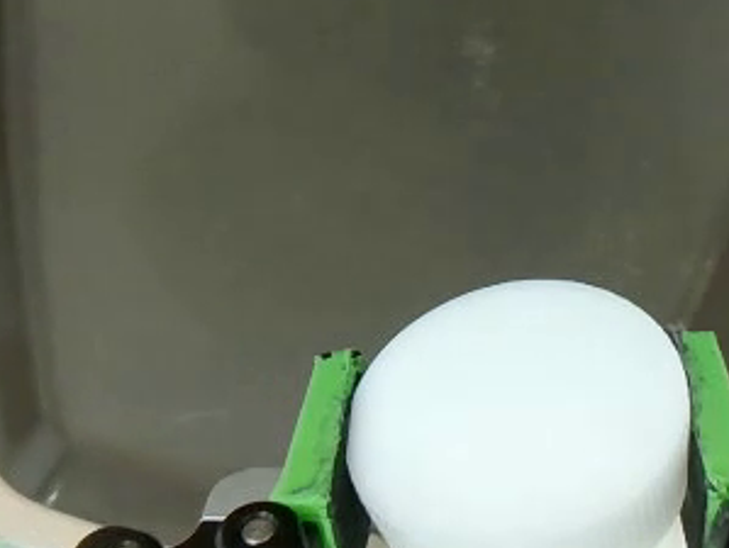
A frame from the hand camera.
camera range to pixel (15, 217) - 32 cm
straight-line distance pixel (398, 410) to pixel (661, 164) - 17 cm
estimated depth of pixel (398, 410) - 13 cm
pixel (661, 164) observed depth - 27 cm
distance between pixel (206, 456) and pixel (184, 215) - 12 cm
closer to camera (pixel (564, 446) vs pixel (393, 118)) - Pixel (564, 446)
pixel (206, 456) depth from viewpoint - 38 cm
